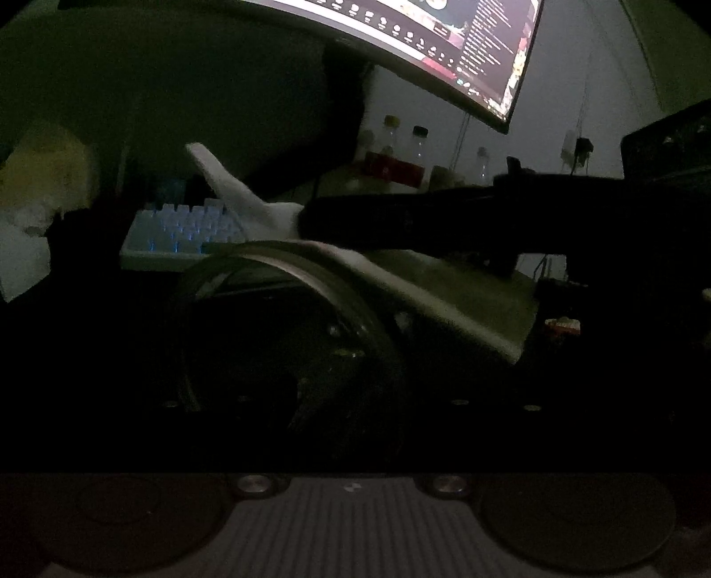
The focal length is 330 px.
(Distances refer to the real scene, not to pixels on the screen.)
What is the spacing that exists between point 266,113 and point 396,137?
25.5 centimetres

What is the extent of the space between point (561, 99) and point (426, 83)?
0.814 m

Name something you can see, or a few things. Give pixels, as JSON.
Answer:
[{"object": "container", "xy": [284, 320]}]

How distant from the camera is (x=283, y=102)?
45.9 cm

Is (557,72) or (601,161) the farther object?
(601,161)

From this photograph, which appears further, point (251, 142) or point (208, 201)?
point (251, 142)

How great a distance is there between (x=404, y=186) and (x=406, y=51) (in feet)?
1.169

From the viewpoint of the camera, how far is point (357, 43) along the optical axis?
26.2 cm

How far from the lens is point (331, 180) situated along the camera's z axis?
0.587m

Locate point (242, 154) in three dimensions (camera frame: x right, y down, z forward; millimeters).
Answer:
(-178, -261, 478)

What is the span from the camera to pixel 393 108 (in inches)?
22.34

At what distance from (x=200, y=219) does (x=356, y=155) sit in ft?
1.202

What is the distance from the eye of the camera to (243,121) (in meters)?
0.448

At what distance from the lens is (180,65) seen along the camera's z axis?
13.71 inches

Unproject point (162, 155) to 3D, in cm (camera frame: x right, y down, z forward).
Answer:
(-29.6, -24.8, 41.5)

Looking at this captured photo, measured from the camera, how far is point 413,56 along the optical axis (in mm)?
294

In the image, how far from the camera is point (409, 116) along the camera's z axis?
590 mm

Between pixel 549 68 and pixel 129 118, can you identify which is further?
pixel 549 68
